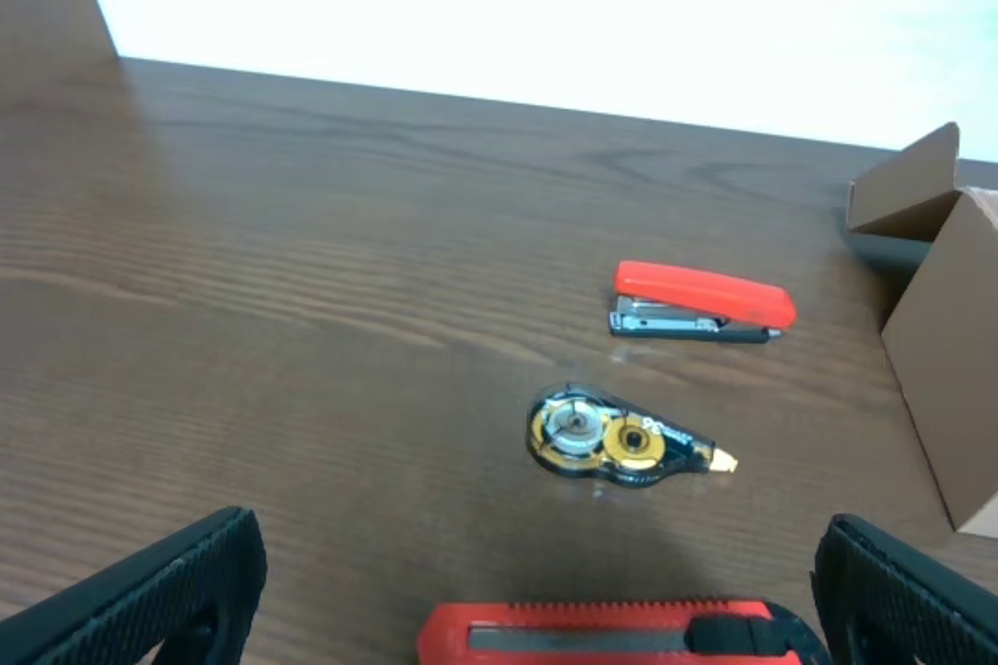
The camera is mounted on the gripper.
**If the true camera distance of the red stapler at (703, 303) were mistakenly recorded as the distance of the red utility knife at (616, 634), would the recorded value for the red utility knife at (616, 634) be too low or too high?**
too high

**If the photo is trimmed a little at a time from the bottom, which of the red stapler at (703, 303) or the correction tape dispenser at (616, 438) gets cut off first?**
the correction tape dispenser

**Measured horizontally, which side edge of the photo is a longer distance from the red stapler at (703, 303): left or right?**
left

